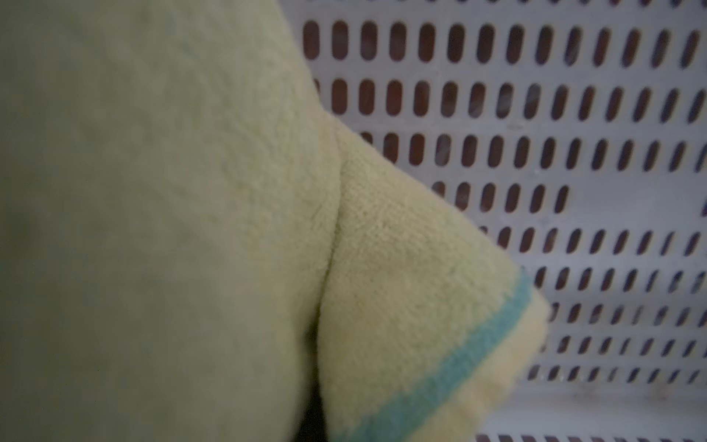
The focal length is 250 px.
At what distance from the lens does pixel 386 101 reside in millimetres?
104

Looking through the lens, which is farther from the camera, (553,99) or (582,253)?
(582,253)

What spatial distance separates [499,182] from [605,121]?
4.9cm

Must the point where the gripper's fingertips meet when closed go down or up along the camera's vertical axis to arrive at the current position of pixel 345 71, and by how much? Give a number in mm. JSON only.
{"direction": "up", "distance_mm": 107}

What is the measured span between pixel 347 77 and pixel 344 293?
79 millimetres

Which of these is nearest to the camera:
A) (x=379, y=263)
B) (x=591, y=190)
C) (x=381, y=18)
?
(x=379, y=263)

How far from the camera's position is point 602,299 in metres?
0.136

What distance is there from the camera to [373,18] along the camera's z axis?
0.095 metres

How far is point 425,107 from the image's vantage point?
10.6 cm

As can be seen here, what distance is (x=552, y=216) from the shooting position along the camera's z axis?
0.122m

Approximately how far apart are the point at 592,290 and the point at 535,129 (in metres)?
0.091

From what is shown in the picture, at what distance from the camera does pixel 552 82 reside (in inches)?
4.12

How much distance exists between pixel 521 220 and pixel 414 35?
94 millimetres

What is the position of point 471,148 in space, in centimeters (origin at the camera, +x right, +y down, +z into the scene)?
(5.7, -3.1, 11.2)

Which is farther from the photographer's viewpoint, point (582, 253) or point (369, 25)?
point (582, 253)

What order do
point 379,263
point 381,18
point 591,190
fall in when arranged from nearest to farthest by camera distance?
point 379,263
point 381,18
point 591,190

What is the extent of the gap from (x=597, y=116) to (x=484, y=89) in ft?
0.172

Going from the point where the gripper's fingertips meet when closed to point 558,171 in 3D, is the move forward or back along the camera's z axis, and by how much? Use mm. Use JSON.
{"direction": "forward", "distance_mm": 21}

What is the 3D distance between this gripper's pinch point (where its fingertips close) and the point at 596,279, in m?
0.142

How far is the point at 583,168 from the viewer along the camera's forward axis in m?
0.115

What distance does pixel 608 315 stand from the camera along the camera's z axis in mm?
138

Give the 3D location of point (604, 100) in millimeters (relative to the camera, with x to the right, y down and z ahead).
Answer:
(112, -49, 107)

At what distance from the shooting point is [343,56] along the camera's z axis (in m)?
0.098

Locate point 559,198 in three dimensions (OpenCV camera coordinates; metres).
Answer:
(0.103, -0.011, 0.120)

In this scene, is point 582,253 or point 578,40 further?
point 582,253

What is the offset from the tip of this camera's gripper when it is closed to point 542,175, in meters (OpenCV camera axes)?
(0.094, -0.071, 0.022)

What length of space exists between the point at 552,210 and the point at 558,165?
0.020 m
